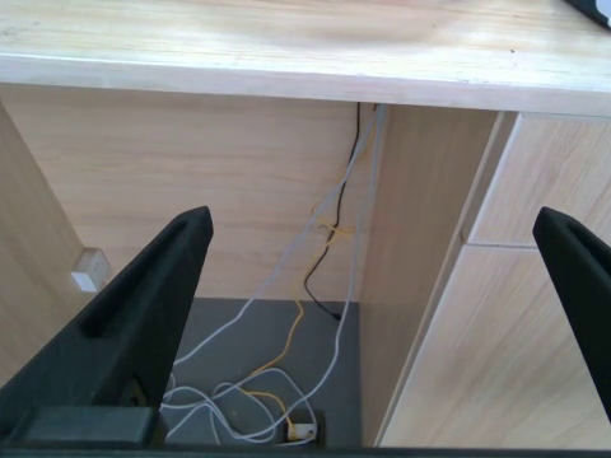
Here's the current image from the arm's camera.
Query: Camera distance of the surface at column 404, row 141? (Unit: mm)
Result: 627 millimetres
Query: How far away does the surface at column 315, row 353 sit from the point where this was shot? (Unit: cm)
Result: 115.6 centimetres
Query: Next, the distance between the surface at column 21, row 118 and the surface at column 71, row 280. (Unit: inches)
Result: 16.3 inches
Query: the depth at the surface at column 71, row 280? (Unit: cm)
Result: 111.4 centimetres
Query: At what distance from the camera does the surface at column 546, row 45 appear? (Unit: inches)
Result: 11.0 inches
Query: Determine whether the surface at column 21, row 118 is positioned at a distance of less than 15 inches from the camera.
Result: Nope
